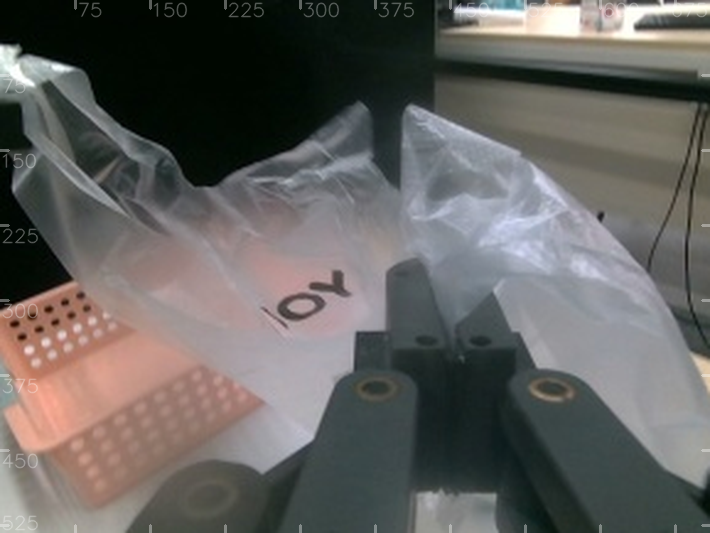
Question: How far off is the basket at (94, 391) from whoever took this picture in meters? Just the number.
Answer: 0.52

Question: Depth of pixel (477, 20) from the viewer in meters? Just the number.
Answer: 1.71

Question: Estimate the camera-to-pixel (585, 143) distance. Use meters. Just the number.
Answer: 1.50

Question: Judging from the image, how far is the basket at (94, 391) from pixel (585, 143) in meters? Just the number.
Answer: 1.42

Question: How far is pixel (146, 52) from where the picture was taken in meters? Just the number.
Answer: 1.28

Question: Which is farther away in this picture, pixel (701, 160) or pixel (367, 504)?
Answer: pixel (701, 160)

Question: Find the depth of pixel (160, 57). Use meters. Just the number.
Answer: 1.31

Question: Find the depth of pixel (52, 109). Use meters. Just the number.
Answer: 0.26

